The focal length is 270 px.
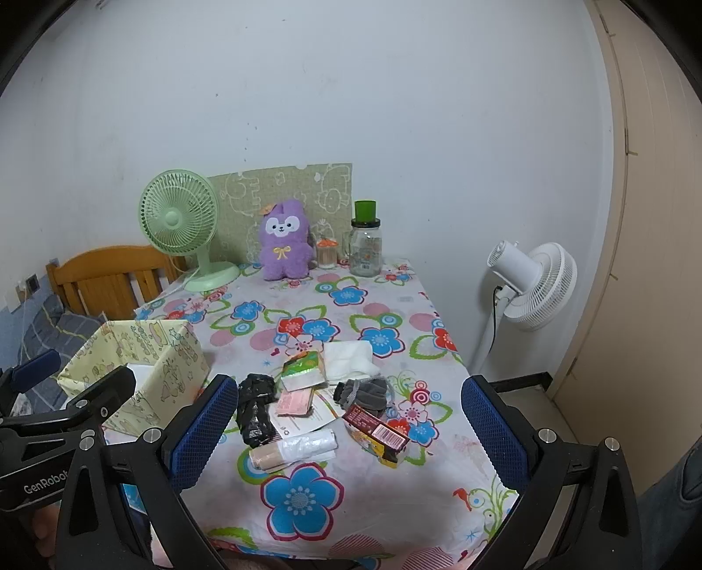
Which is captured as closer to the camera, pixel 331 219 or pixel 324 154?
pixel 324 154

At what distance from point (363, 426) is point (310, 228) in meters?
0.625

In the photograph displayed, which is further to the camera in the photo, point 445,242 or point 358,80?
point 445,242

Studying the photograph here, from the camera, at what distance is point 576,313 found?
0.941m

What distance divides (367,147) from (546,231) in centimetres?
69.6

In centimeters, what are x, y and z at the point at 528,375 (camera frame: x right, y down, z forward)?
(93.1, 38.5, 113.5)

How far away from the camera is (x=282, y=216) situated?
67.8 centimetres

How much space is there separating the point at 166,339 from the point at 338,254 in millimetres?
543

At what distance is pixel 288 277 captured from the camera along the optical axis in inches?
26.76

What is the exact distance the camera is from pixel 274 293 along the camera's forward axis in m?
0.614

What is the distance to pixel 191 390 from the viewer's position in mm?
317

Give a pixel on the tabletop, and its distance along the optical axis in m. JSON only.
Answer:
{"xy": [386, 504], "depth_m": 0.210}

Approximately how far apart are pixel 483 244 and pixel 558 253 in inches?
10.39

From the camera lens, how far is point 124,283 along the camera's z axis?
30.33 inches

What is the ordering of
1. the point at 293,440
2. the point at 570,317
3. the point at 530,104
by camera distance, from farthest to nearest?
the point at 570,317 → the point at 530,104 → the point at 293,440

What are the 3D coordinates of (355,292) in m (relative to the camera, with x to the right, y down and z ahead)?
(0.015, -0.018, 0.605)

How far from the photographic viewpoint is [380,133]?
63.4cm

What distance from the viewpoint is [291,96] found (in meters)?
0.570
